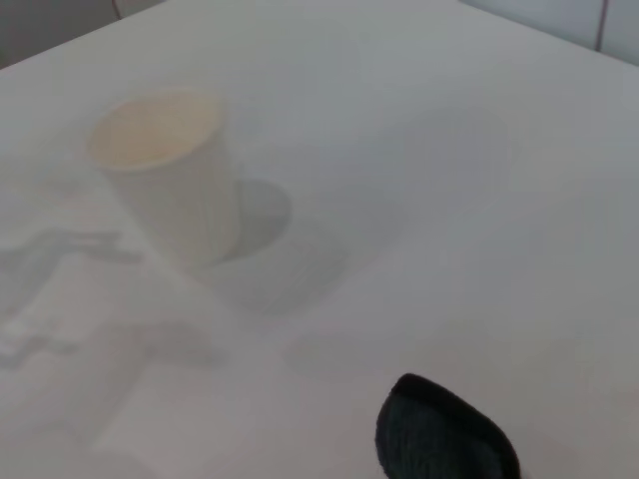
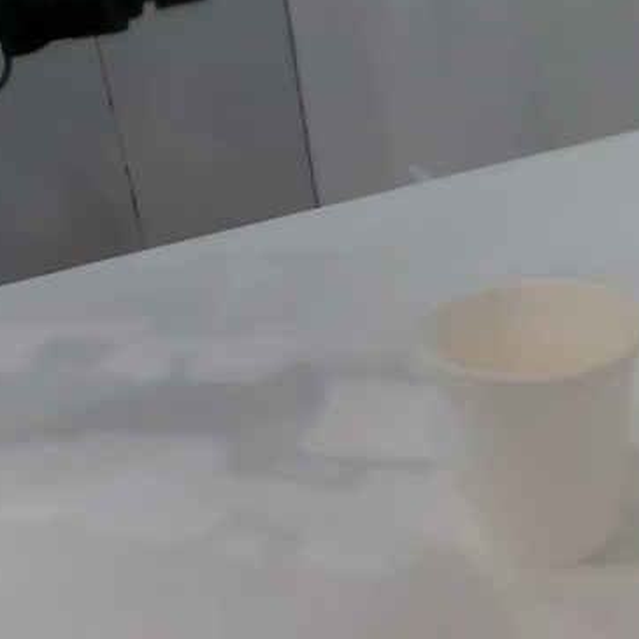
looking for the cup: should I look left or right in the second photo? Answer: right
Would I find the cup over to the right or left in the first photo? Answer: left
